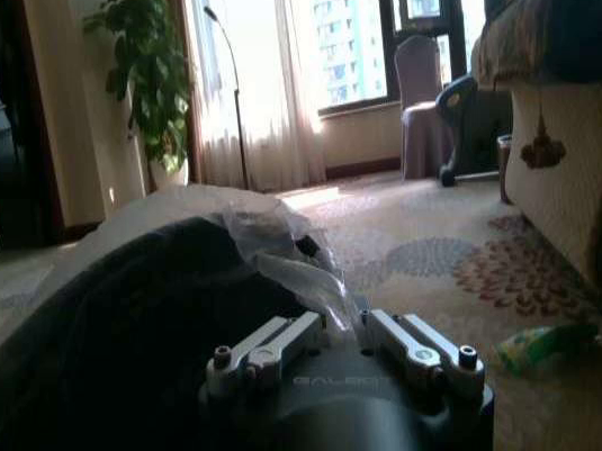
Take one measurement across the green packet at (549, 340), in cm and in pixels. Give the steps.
Real size: about 20.3 cm
Endpoints: (502, 360), (591, 324)
Apparent size = sqrt((591 - 502)^2 + (360 - 324)^2) = 96 px
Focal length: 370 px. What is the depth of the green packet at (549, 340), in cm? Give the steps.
Depth = focal length * real size / apparent size = 370 * 20.3 / 96 = 78.2 cm
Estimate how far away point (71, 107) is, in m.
3.059
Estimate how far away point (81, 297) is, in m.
0.203
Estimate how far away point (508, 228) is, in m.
1.546
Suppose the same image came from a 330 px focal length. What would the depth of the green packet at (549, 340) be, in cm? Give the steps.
Depth = focal length * real size / apparent size = 330 * 20.3 / 96 = 69.8 cm
